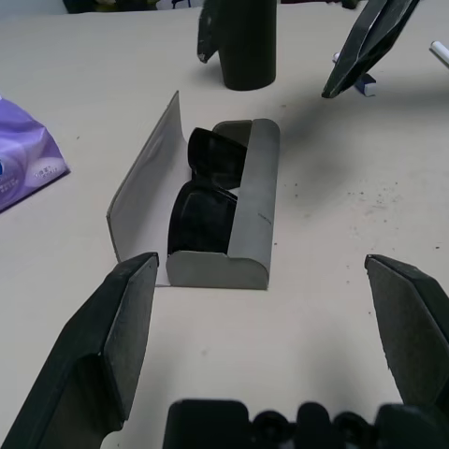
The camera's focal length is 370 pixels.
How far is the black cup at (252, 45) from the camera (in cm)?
39.0
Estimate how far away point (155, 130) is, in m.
0.25
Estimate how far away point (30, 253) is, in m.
0.25
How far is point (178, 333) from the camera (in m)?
0.19
